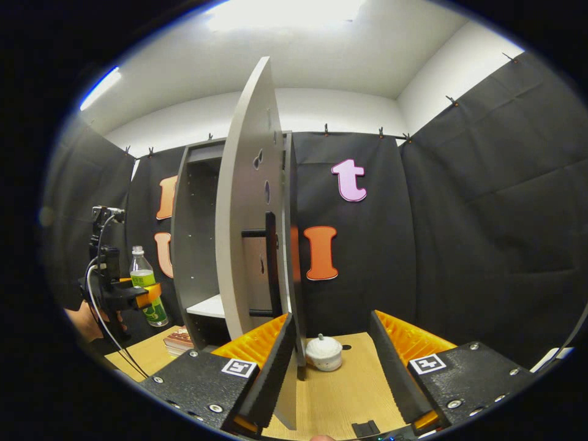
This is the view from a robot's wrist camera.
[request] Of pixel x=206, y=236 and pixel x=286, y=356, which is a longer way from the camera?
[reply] pixel x=206, y=236
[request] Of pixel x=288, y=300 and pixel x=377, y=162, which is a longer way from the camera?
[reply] pixel x=377, y=162
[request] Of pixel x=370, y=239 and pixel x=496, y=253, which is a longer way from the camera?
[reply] pixel x=370, y=239
